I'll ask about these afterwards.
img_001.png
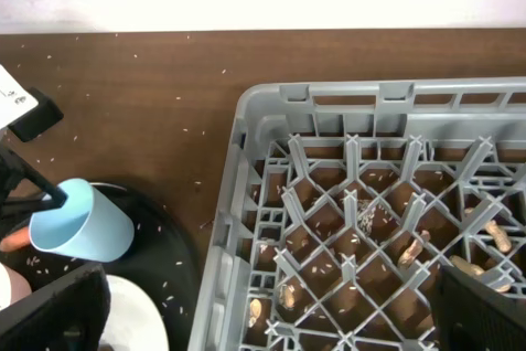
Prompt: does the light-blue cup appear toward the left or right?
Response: Left

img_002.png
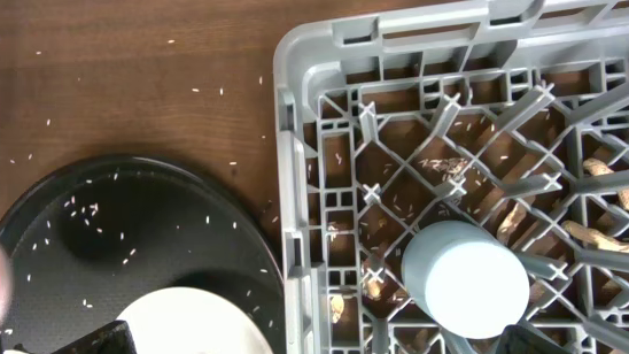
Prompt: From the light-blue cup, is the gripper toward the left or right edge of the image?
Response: Left

